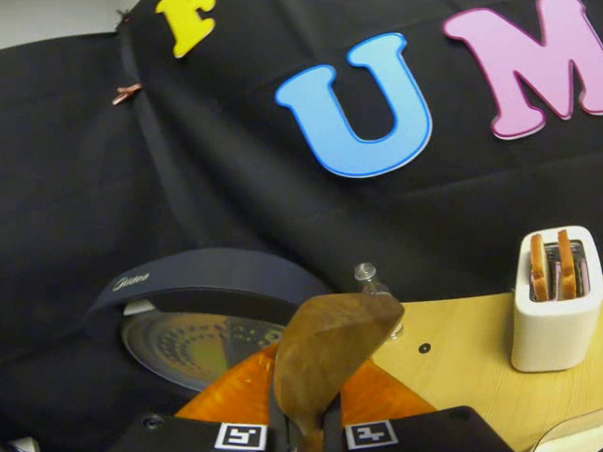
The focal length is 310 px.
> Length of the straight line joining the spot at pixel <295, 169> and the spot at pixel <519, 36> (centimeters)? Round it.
Approx. 64 cm.
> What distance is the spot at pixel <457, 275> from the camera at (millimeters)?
Approx. 621 mm.
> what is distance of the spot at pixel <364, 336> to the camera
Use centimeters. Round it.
Approx. 8 cm.
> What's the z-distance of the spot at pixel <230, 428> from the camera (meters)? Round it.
Approx. 0.07 m.
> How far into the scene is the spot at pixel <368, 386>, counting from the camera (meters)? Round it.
Approx. 0.09 m.
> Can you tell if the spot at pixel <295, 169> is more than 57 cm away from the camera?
Yes.
